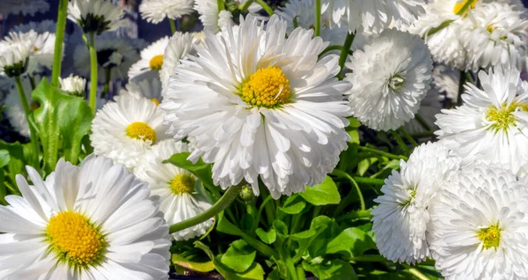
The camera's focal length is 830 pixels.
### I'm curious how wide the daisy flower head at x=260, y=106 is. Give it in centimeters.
5

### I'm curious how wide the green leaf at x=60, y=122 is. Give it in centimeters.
2

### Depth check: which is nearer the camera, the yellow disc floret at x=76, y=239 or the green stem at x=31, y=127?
yellow disc floret

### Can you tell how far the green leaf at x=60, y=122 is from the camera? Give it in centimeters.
30

